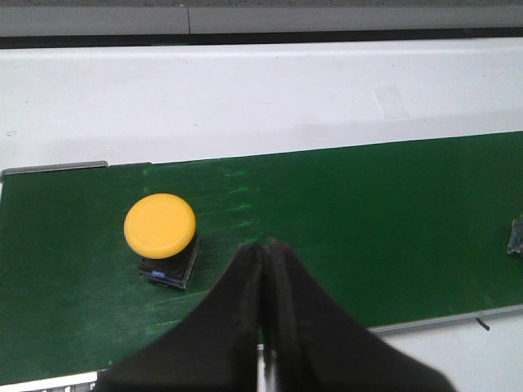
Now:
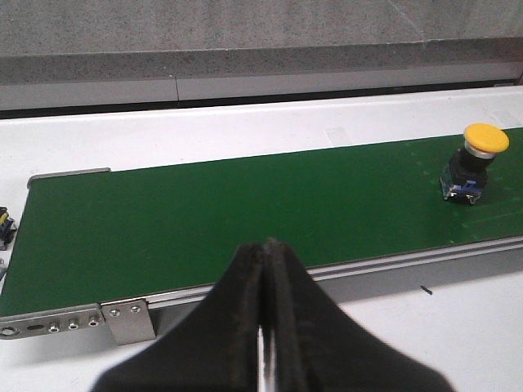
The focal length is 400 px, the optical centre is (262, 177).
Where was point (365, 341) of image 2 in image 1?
on the gripper
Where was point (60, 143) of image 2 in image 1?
[43, 91]
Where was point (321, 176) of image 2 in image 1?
[377, 185]
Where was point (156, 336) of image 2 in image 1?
hidden
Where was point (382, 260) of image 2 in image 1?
[450, 318]
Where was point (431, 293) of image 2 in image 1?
[488, 329]
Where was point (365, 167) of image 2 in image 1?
[434, 173]
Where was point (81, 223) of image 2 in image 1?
[71, 246]
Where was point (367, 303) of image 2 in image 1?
[413, 339]
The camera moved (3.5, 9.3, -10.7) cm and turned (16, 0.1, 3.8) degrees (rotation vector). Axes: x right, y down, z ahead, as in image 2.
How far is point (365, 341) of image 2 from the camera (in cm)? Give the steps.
In image 1: it moves with the camera, so can't triangulate
Depth by eye ≈ 6.9 cm
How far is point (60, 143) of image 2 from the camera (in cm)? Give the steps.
In image 1: (43, 91)
Lens distortion: small
With the camera's turn undone = (43, 91) rotated by (-16, -0.1, -3.8) degrees = (44, 218)
Parallax in y = 218 - 143 = 75 px
Pixels from centre = 218 - 177 = 41 px
Depth = (focal length * move down - pixels from centre * move ahead) / parallax = (400 * 9.3 - 41 * (-10.7)) / 75 = (3720 - (-438.7)) / 75 = 4158.7 / 75 = 55.4 cm
